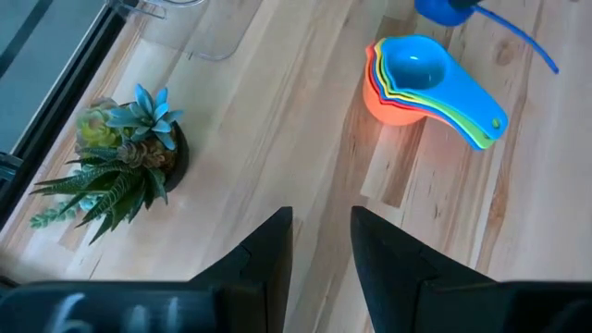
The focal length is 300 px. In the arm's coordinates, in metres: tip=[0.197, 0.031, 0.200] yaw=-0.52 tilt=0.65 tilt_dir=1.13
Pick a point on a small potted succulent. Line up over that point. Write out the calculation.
Small potted succulent: pixel (132, 151)
Where the gripper would land: (321, 247)
Gap right in the picture ≈ -0.151 m
Gap up in the picture ≈ 0.070 m
Picture right, in the arm's axes = (cos(yaw), sin(yaw)) = (cos(-0.52), sin(-0.52)) = (0.868, -0.497)
Picture up, in the arm's axes = (-sin(yaw), cos(yaw)) = (0.497, 0.868)
Move = gap right × picture right + gap up × picture up = -0.151 × (0.868, -0.497) + 0.070 × (0.497, 0.868) = (-0.096, 0.136) m
Goal = tip + move = (0.197, 0.031) + (-0.096, 0.136) = (0.101, 0.167) m
Distance to move = √((-0.096)² + 0.136²) = 0.166 m
Already lined up (within 0.02 m)? 0.166 ≥ 0.02, so no
